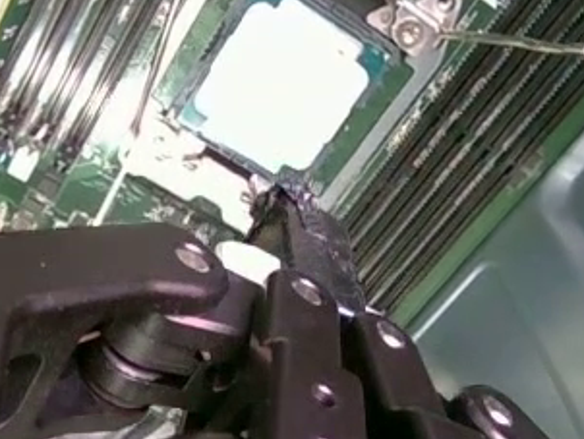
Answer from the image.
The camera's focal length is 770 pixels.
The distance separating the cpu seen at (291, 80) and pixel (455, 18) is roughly 5.3 centimeters.
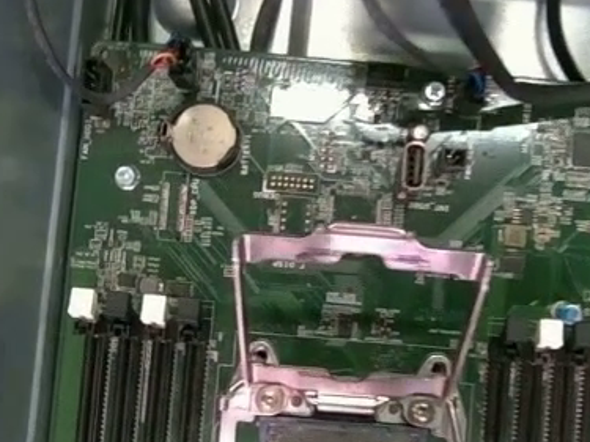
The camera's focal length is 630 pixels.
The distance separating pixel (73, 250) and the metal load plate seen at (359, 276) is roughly 9.0 centimeters.
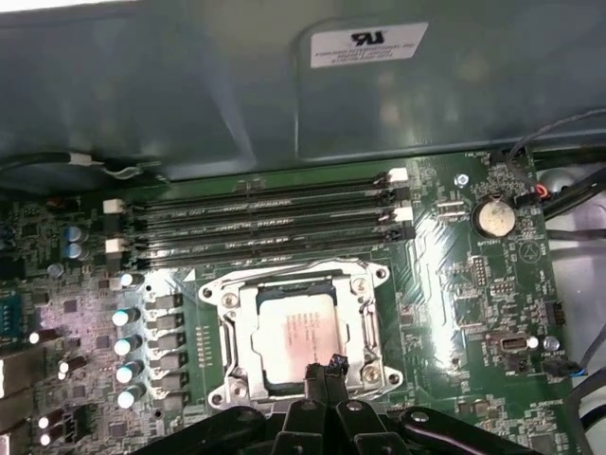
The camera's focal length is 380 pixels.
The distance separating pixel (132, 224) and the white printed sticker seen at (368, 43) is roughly 15.2 centimeters.
